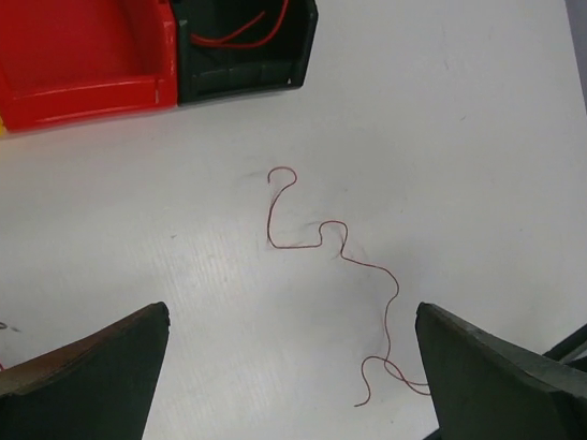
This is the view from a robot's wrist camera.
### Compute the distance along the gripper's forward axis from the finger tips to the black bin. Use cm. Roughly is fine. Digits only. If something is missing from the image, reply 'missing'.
31

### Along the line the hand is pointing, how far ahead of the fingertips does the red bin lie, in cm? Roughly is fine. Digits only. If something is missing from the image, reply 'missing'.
25

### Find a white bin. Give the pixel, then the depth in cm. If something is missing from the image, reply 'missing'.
missing

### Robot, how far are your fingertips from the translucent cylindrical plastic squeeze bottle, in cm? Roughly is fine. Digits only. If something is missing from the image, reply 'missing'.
missing

